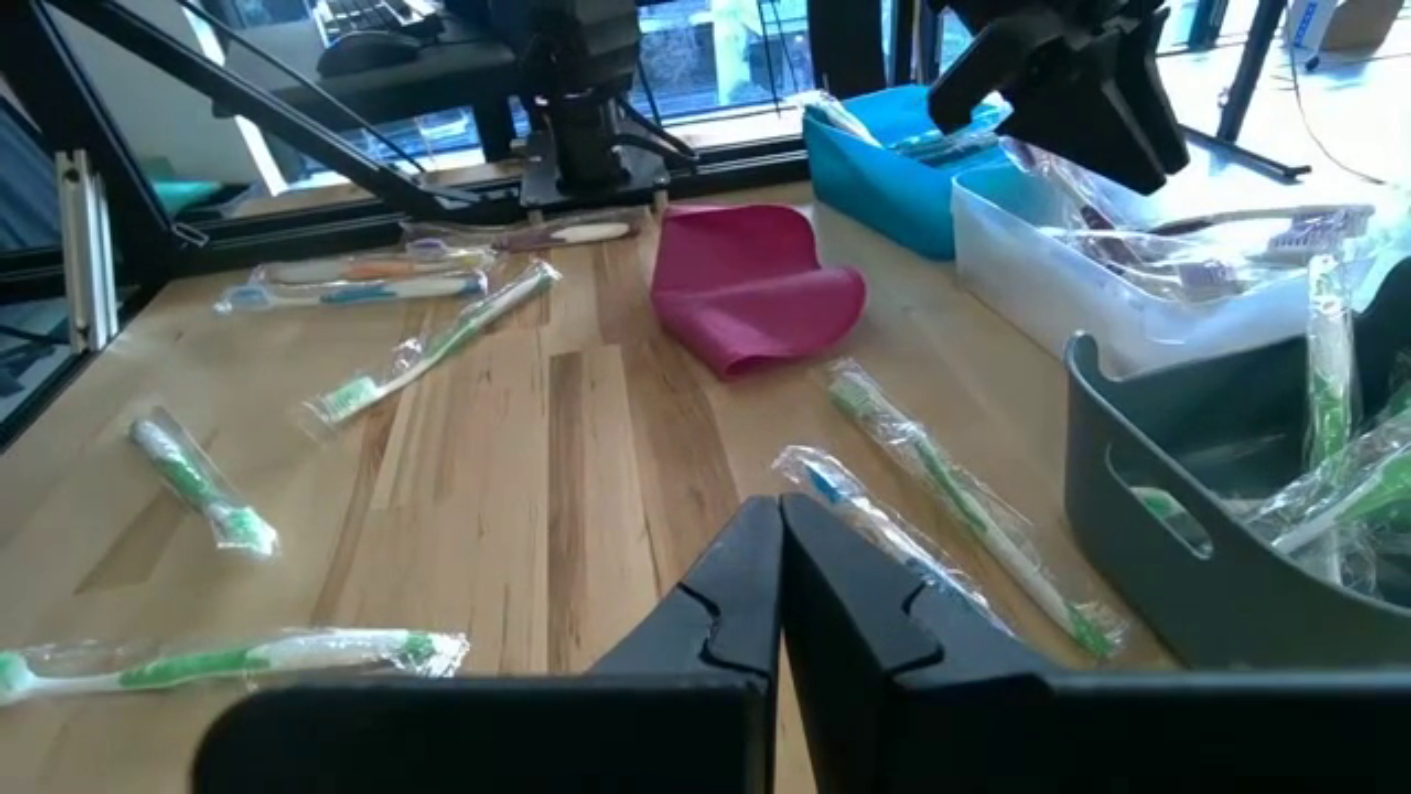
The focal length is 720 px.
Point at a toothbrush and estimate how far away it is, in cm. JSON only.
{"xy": [360, 393], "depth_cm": 41.6}
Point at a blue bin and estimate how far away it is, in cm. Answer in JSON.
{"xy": [889, 190], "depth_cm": 51.8}
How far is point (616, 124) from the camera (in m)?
0.604
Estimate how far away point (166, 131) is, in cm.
297.1
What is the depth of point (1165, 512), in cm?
23.1
